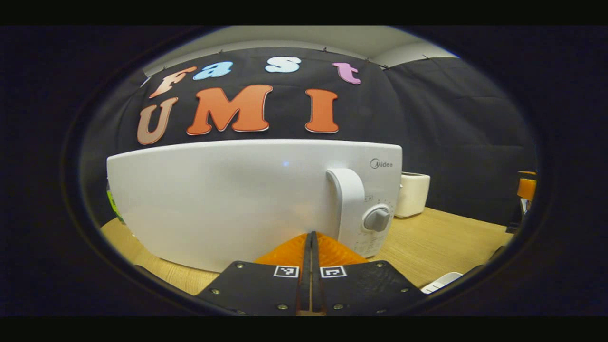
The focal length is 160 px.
Relative to the microwave oven located at x=237, y=204, the dial located at x=377, y=219 is further back by 2.7 cm.
In this image, the depth of point x=264, y=194 is roughly 12.9 cm.
Point x=354, y=168 and the microwave oven located at x=237, y=204 sit about 11.7 cm from each other.
Of point x=260, y=177 and point x=331, y=269, the one in front from the camera's view is point x=331, y=269.
